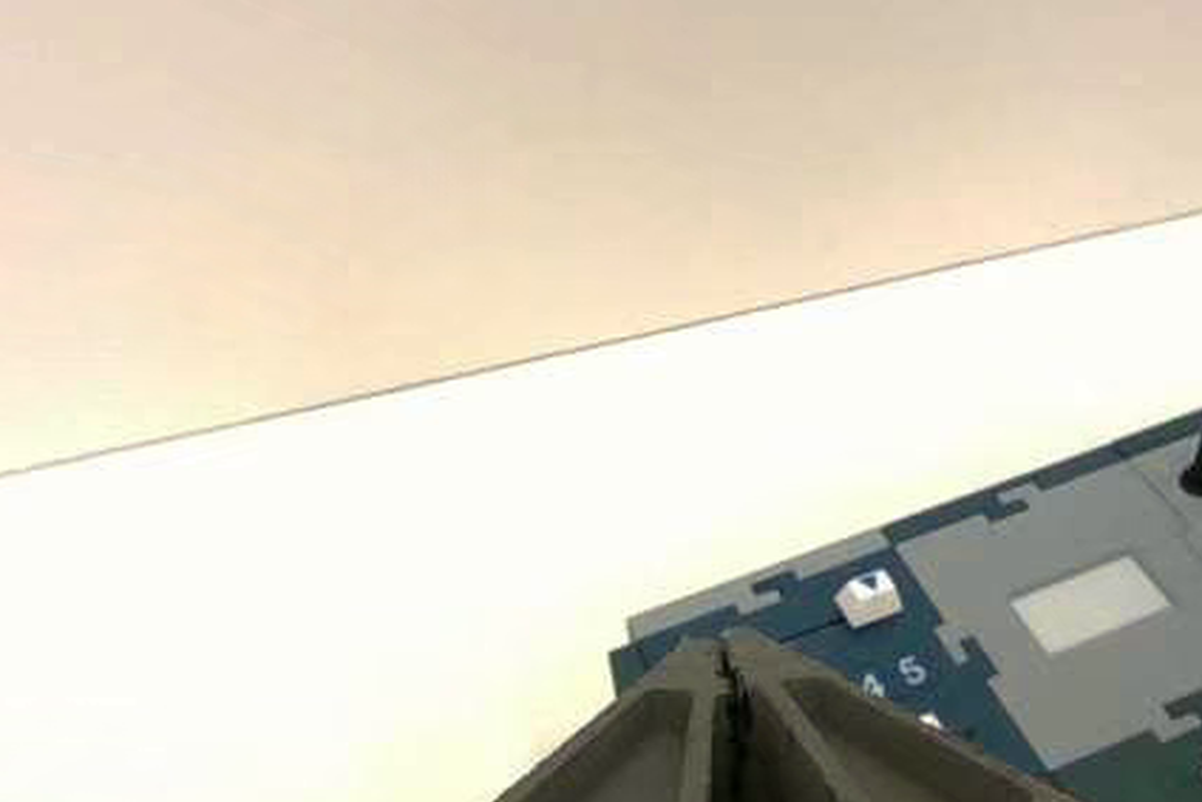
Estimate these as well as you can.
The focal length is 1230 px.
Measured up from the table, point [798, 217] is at 5.4 cm.
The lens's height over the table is 44.0 cm.
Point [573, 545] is 0.0 cm above the table.
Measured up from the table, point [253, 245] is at 10.7 cm.
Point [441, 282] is 6.2 cm above the table.
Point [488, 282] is 5.6 cm above the table.
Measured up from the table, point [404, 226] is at 9.9 cm.
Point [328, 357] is 3.1 cm above the table.
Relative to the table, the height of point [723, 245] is 4.8 cm.
